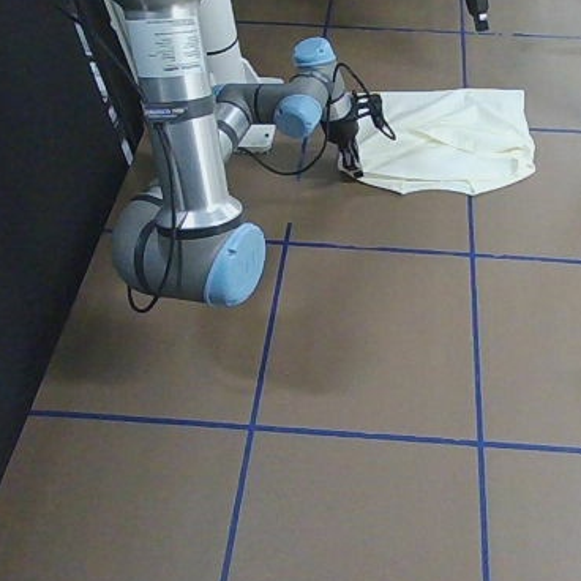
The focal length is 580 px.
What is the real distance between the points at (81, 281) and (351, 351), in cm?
58.9
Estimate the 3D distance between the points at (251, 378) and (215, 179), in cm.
45.9
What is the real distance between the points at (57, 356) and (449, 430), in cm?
74.5
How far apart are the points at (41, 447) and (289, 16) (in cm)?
132.8
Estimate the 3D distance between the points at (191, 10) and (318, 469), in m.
0.720
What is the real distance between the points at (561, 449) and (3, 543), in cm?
91.6
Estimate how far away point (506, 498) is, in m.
0.956
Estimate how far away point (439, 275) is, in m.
1.210
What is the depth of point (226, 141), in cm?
100.7
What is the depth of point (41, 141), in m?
1.074
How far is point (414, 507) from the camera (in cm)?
94.9
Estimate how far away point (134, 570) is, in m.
0.894
